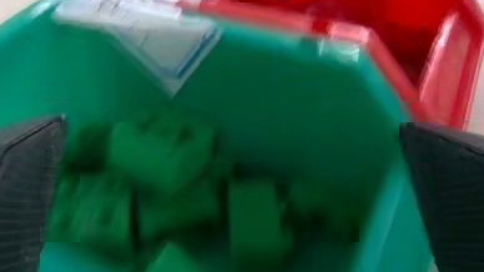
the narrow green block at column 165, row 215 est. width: 0.6 in
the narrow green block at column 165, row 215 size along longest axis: 1.2 in
